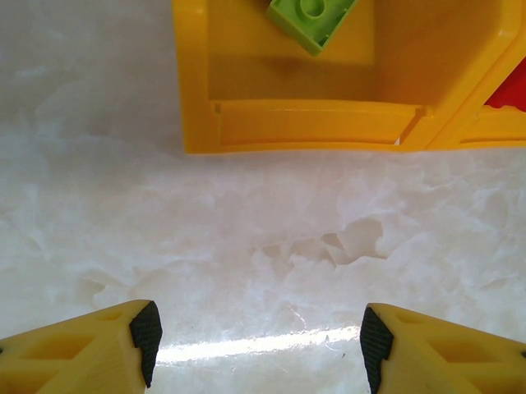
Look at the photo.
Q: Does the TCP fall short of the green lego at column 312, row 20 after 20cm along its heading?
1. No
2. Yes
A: 1
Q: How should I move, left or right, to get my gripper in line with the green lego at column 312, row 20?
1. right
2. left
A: 1
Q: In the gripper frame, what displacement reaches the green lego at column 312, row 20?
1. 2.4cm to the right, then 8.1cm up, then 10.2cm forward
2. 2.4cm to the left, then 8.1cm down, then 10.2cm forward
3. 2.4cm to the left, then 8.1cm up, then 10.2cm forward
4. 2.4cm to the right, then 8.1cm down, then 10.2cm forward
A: 1
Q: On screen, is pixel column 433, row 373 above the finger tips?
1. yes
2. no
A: 2
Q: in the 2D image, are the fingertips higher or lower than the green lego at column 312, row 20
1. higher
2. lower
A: 2
